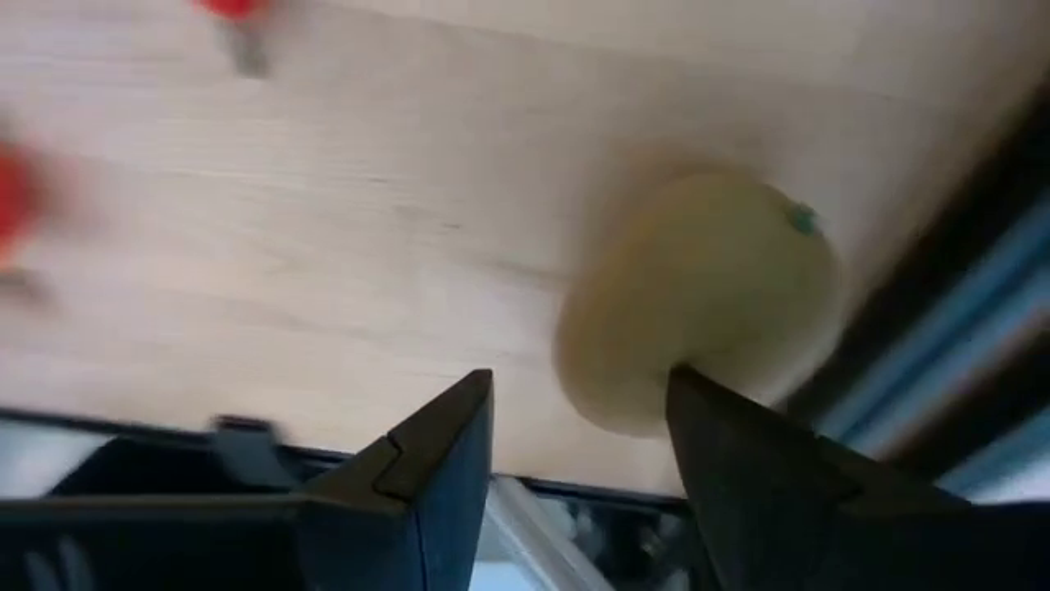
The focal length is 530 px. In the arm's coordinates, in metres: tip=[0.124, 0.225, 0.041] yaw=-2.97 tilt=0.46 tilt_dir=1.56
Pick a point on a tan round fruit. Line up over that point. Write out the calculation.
Tan round fruit: at (698, 304)
Where the gripper would land: (579, 360)
Error right in the picture ≈ 0.022 m
Error up in the picture ≈ 0.015 m
Picture right, in the arm's axes = (cos(yaw), sin(yaw)) = (cos(-2.97), sin(-2.97)) = (-0.985, -0.171)
Picture up, in the arm's axes = (-sin(yaw), cos(yaw)) = (0.171, -0.985)
Move = error right * picture right + error up * picture up = 0.022 * (-0.985, -0.171) + 0.015 * (0.171, -0.985) = (-0.019, -0.019) m
Goal = tip + move = (0.124, 0.225) + (-0.019, -0.019) = (0.105, 0.206) m
Length of the move = sqrt((-0.019)^2 + (-0.019)^2) = 0.027 m
Already lined up (within 0.02 m)? 0.027 >= 0.02, so no
